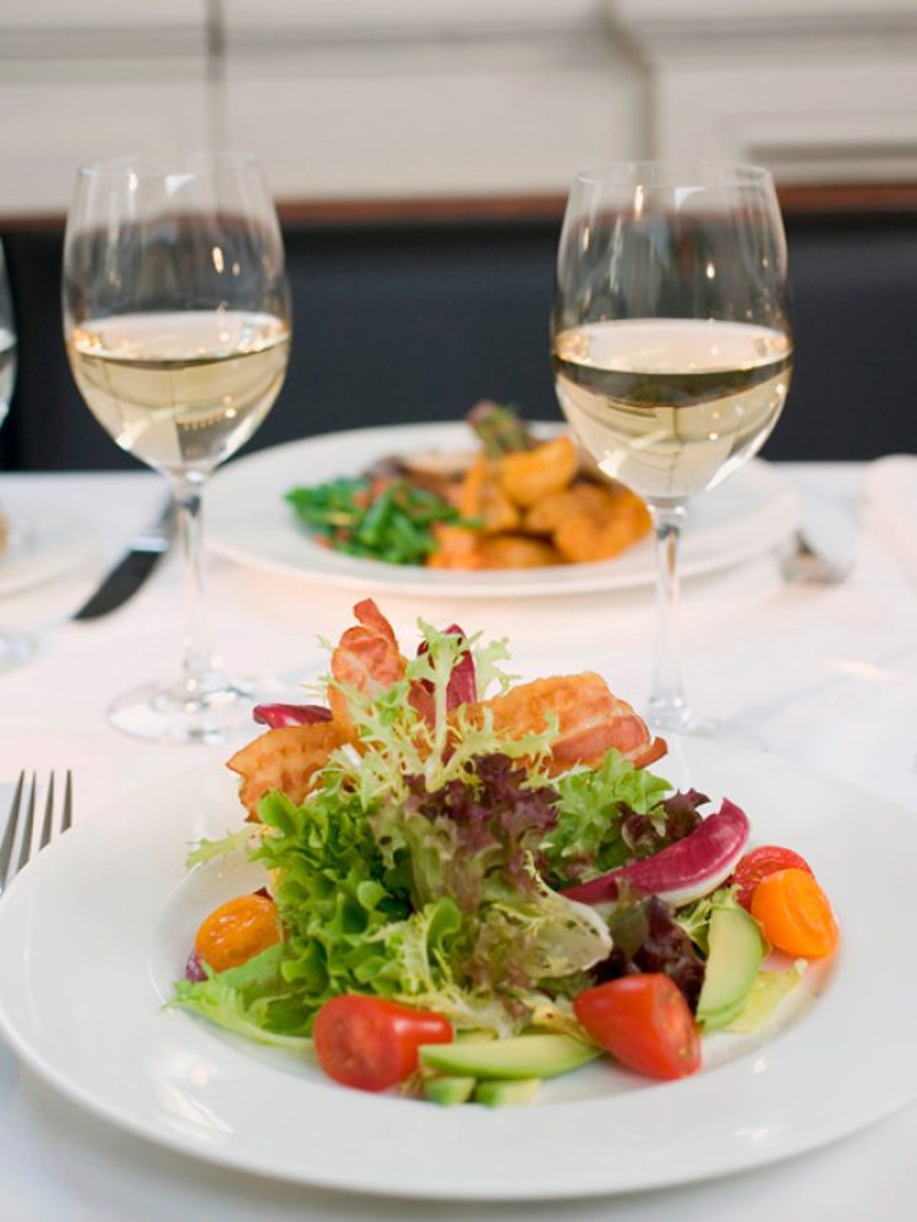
Operator: In this picture, how far from the camera is the green herb garnish at (374,517), in cm? Roughly is fine. Just the number.
Robot: 118
Operator: Judging true size rather than image size, which is larger, the wine glass at (179,367) or the red cherry tomato half at (374,1040)?
Robot: wine glass
Operator: In this image, is the salad greens at (454,867) narrower than 8 centimeters? True or false?
Robot: False.
Operator: Tell me which of the wine glass at (179,367) and the red cherry tomato half at (374,1040) is more distant from the lens.
Robot: wine glass
Operator: Would the red cherry tomato half at (374,1040) go between two walls 1 centimeter apart? True or false?
Robot: False.
